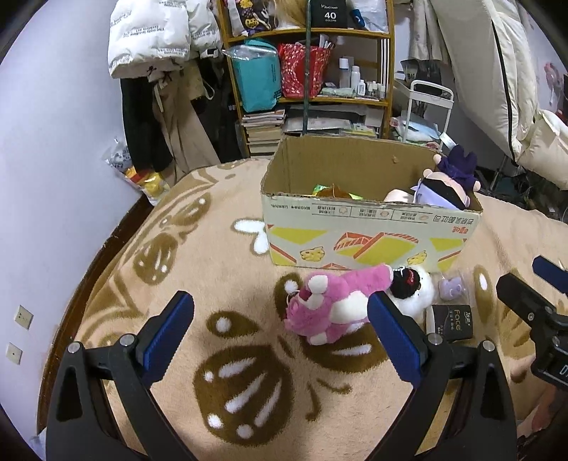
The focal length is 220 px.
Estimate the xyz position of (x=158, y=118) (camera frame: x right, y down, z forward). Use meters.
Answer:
(-0.530, -0.485, 0.744)

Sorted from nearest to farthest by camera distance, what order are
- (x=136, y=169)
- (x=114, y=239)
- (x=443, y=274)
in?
(x=443, y=274) → (x=136, y=169) → (x=114, y=239)

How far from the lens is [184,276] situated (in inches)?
10.97

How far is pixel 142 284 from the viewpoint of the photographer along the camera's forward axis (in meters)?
0.286

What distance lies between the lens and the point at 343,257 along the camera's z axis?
241 millimetres

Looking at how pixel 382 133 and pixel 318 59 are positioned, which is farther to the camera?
pixel 382 133

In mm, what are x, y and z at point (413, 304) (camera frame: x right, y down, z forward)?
(141, 78, 194)

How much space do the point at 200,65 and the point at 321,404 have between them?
3.881 feet

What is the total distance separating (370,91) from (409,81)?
229 millimetres

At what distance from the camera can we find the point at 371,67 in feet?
2.654

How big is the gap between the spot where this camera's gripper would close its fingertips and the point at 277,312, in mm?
117

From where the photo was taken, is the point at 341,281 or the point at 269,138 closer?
the point at 341,281

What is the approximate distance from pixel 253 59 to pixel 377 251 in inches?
32.85

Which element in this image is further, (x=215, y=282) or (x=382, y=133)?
(x=382, y=133)

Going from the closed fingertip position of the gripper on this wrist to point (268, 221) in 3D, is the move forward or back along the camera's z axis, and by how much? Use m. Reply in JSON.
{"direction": "forward", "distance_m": 0.087}

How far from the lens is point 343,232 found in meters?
0.211

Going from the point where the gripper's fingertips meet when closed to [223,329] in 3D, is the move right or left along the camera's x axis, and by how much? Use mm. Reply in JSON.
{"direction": "left", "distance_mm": 65}

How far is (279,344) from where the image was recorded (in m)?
0.210

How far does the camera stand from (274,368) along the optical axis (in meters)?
0.193

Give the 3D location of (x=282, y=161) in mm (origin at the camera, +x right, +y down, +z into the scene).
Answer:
(1, -95, 285)

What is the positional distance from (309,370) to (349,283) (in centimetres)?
10.0

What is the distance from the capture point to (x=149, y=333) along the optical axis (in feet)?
0.223

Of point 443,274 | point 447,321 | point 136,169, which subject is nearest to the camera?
point 447,321

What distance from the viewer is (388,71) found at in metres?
0.654

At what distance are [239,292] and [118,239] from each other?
107.1 cm

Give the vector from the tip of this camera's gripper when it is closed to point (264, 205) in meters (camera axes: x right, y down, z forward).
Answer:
(-0.015, -0.059, 0.072)

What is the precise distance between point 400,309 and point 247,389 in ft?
0.590
